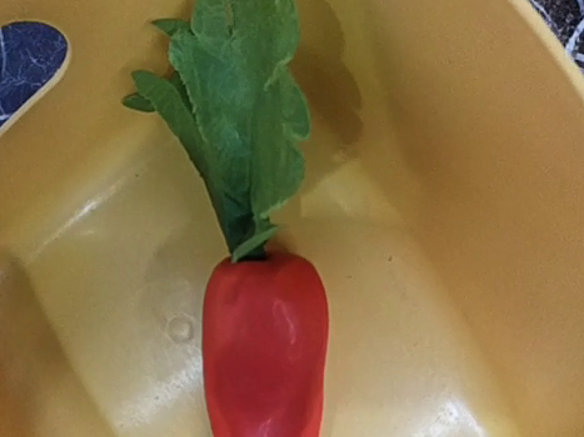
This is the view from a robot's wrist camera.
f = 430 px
From the camera's point of view, how much farther is the point at x=244, y=306 than the point at x=263, y=215? -> Depth difference is 2.7 centimetres.
How far back from the lens is the point at x=465, y=88? -> That's 6.4 centimetres.
So how much further back is the point at x=8, y=396 than the point at x=253, y=53, then? -> Depth difference is 6.5 centimetres.
Kindly provide the distance between the point at x=263, y=215 and the point at x=465, y=88. -> That's roughly 4.9 centimetres.
Depth reading at the point at x=309, y=156? -> Depth: 15.8 centimetres.
What's the camera depth reading for the point at x=469, y=331? -> It's about 14.7 centimetres away.
